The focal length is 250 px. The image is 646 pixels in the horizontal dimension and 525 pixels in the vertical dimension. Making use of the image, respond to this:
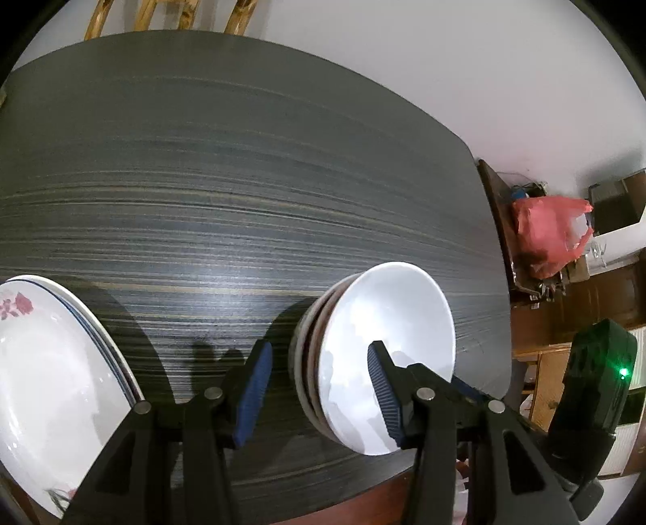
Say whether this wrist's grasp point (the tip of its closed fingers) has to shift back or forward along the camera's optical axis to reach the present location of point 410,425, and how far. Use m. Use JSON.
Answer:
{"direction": "back", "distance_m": 0.067}

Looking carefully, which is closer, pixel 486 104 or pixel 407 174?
pixel 407 174

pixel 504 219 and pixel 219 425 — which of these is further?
pixel 504 219

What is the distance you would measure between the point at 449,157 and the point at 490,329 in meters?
0.33

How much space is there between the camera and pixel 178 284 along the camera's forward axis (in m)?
0.17

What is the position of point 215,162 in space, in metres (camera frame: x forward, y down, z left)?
(0.191, -0.103, 0.092)

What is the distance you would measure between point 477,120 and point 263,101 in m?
0.65

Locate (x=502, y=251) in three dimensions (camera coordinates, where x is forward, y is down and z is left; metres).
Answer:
(0.602, -0.083, -0.560)

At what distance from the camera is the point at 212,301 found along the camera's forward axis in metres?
0.17

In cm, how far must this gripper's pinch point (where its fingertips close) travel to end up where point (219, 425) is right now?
7.4

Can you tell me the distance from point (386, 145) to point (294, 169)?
6.38 inches

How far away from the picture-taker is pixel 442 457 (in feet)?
0.15

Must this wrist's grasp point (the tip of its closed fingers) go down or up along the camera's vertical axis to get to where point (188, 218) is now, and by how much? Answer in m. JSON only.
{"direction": "up", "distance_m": 0.083}

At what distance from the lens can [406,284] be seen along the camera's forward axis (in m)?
0.17

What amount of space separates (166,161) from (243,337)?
16.6 cm

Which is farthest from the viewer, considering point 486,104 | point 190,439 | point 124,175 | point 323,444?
point 486,104

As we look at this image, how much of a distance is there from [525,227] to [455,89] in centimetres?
52.6

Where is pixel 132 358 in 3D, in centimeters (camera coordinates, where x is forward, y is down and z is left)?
(13.7, 5.8, 13.6)

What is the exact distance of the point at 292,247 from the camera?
21.4 centimetres

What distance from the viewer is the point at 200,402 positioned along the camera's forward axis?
0.07 m

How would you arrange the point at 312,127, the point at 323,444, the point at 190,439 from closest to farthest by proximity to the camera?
the point at 190,439
the point at 323,444
the point at 312,127

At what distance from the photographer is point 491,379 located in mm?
345

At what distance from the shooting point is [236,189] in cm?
19.7

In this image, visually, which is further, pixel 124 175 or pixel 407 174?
pixel 407 174

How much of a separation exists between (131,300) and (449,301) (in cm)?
35.6

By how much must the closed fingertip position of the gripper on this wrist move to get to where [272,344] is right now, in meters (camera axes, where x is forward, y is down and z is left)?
(0.060, 0.018, 0.037)

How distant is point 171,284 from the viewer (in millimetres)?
162
